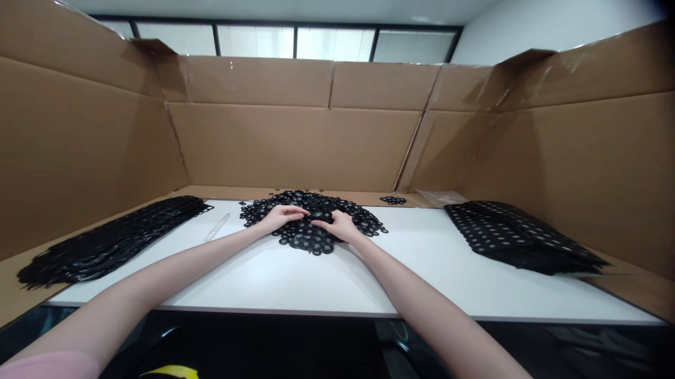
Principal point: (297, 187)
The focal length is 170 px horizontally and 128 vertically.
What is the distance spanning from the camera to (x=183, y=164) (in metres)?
0.719

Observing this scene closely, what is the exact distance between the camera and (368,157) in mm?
702

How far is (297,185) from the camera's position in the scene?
0.757 m

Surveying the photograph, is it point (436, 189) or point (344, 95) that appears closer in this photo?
point (344, 95)

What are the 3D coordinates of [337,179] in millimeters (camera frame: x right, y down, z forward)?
(179, -50, 745)

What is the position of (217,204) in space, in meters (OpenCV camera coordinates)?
(-0.280, 0.077, 0.580)

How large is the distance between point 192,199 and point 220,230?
8.20 inches

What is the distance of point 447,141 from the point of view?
2.135ft

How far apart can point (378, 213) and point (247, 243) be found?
0.433m

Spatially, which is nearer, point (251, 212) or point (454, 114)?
point (251, 212)

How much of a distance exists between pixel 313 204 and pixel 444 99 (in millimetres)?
673

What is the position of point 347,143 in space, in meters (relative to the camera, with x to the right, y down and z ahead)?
(0.205, -0.246, 0.681)

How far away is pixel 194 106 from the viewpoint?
1.976ft

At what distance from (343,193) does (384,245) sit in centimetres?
38.5

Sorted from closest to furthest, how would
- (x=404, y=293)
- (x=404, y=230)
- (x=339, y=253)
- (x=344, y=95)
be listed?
(x=404, y=293) → (x=339, y=253) → (x=404, y=230) → (x=344, y=95)

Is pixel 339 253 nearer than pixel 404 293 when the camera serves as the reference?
No

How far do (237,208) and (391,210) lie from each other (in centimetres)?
53.3

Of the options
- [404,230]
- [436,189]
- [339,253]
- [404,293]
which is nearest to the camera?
[404,293]

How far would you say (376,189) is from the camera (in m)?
0.766

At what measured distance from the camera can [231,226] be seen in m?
0.437

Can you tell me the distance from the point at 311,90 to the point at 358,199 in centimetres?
56.2

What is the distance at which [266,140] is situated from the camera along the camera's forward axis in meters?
0.669

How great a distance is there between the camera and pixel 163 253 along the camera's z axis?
1.108ft
